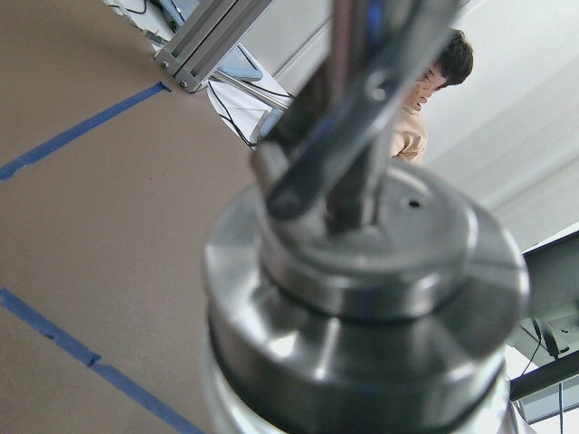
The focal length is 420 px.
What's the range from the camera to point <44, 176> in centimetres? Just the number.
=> 32.0
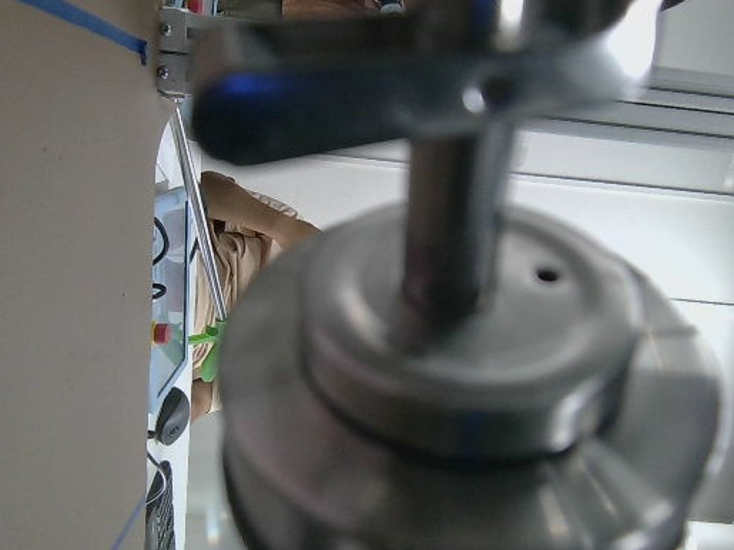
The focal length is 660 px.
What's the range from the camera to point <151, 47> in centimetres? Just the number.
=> 50.3
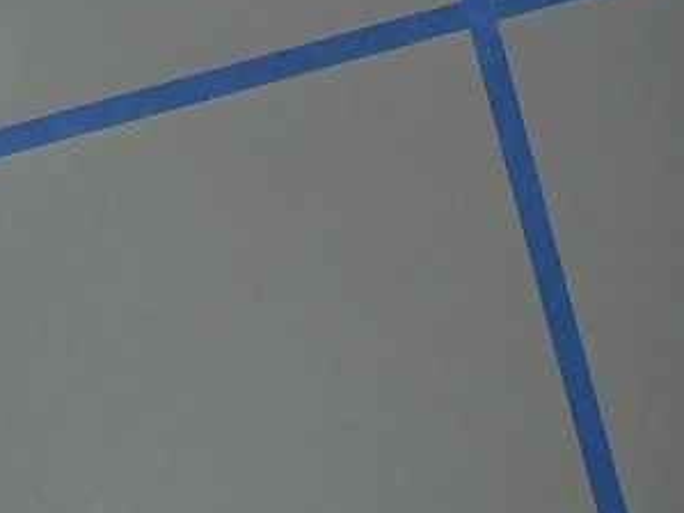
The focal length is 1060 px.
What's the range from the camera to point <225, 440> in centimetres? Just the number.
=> 39.4
